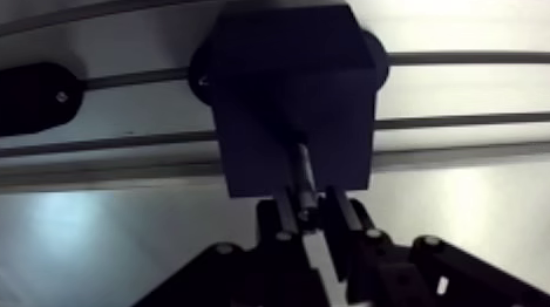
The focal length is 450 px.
<question>Can you estimate how far point (310, 179) is from the holder located at (15, 100)? Measure in inches. Digits only.</question>
<answer>7.8</answer>
<question>ok so point (400, 140) and the holder located at (15, 100), which one is further away from the camera in this shot</question>
<answer>point (400, 140)</answer>
<question>Which has the larger distance to the camera, point (310, 179) or point (453, 226)?</question>
<answer>point (453, 226)</answer>
<question>Estimate the distance that separates point (402, 151) and point (379, 76). Measure in inches. Digits only.</question>
<answer>3.1</answer>
<question>Depth estimate for point (549, 177), please. Measure in inches. Digits only.</question>
<answer>12.5</answer>
<question>How much more distant than point (301, 181) is point (402, 151)? Measure in inches. Digits only.</question>
<answer>4.9</answer>
<question>How far does point (379, 76) lie from the point of view of this shot? Measure in inches. Digits only.</question>
<answer>10.0</answer>
